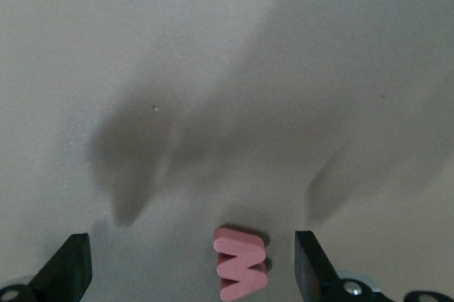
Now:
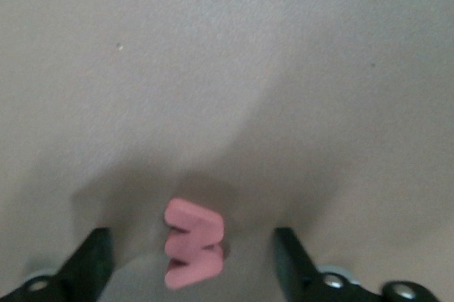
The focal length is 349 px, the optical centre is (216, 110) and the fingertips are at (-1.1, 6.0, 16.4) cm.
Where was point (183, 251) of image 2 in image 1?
[233, 272]
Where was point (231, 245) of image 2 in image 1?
[272, 261]
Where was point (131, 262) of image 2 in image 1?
[188, 282]
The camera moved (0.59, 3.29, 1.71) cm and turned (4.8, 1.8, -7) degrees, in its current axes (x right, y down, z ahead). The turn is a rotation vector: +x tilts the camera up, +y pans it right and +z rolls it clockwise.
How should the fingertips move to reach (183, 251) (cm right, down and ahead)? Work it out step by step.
In image 1: (233, 272)
Lens distortion: small
With the camera's turn undone = (233, 272) rotated by (-4.8, -1.8, 7) degrees = (200, 309)
Parallax in y = 309 − 251 = 58 px
Pixels from centre = 309 − 110 = 199 px
Depth = (focal length × move down − pixels from centre × move ahead) / parallax = (349 × 3.29 − 199 × 1.71) / 58 = (1148.21 − 340.29) / 58 = 807.92 / 58 = 13.9 cm
Right of the camera = (x − centre x) × depth / focal length = (183 − 216) × 13.9 / 349 = -1.3 cm
Down from the camera = (y − centre y) × depth / focal length = (251 − 110) × 13.9 / 349 = 5.6 cm
Offset = (right, down, depth) − fingertips = (-1.3, 5.6, 13.9) − (-1.1, 6.0, 16.4) = (-0.2, -0.4, -2.5) cm
Would the fingertips close on that exact spot? yes
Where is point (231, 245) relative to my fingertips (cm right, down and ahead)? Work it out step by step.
In image 1: (272, 261)
Lens distortion: small
With the camera's turn undone = (272, 261) rotated by (-4.8, -1.8, 7) degrees = (242, 302)
Parallax in y = 302 − 245 = 57 px
Pixels from centre = 302 − 110 = 192 px
Depth = (focal length × move down − pixels from centre × move ahead) / parallax = (349 × 3.29 − 192 × 1.71) / 57 = (1148.21 − 328.32) / 57 = 819.89 / 57 = 14.4 cm
Right of the camera = (x − centre x) × depth / focal length = (231 − 216) × 14.4 / 349 = 0.6 cm
Down from the camera = (y − centre y) × depth / focal length = (245 − 110) × 14.4 / 349 = 5.6 cm
Offset = (right, down, depth) − fingertips = (0.6, 5.6, 14.4) − (-1.1, 6.0, 16.4) = (1.7, -0.4, -2.0) cm
Would the fingertips close on that exact spot? yes
